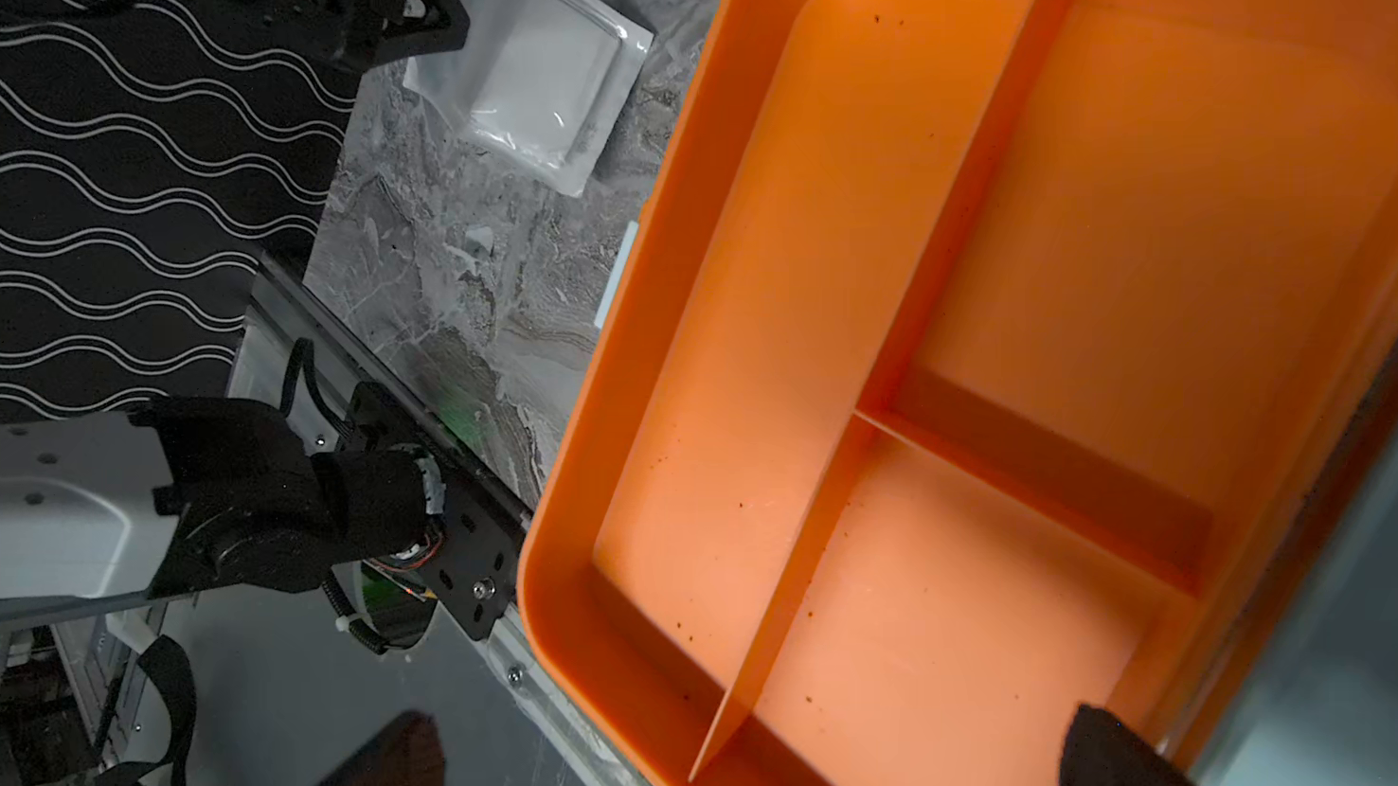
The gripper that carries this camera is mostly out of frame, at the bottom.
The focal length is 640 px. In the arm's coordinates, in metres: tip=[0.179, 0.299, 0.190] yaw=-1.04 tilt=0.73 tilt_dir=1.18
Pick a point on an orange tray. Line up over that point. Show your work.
Orange tray: at (1083, 161)
Going straight down, the gripper lands at: (908, 630)
Offset right in the picture ≈ 0.044 m
Offset up in the picture ≈ 0.104 m
Picture right, in the arm's axes = (cos(yaw), sin(yaw)) = (cos(-1.04), sin(-1.04)) = (0.506, -0.862)
Picture up, in the arm's axes = (-sin(yaw), cos(yaw)) = (0.862, 0.506)
Move = offset right × picture right + offset up × picture up = 0.044 × (0.506, -0.862) + 0.104 × (0.862, 0.506) = (0.112, 0.015) m
Target = tip + move = (0.179, 0.299) + (0.112, 0.015) = (0.291, 0.314) m
Distance to move = √(0.112² + 0.015²) = 0.113 m
Already lined up (within 0.02 m)? 0.113 ≥ 0.02, so no
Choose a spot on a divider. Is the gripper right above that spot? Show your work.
Divider: at (1050, 0)
Going straight down, the gripper lands at: (908, 630)
Offset right in the picture ≈ 0.039 m
Offset up in the picture ≈ 0.136 m
Picture right, in the arm's axes = (cos(yaw), sin(yaw)) = (cos(-1.04), sin(-1.04)) = (0.506, -0.862)
Picture up, in the arm's axes = (-sin(yaw), cos(yaw)) = (0.862, 0.506)
Move = offset right × picture right + offset up × picture up = 0.039 × (0.506, -0.862) + 0.136 × (0.862, 0.506) = (0.137, 0.035) m
Target = tip + move = (0.179, 0.299) + (0.137, 0.035) = (0.316, 0.334) m
Distance to move = √(0.137² + 0.035²) = 0.141 m
Lined up (within 0.02 m)? 0.141 ≥ 0.02, so no
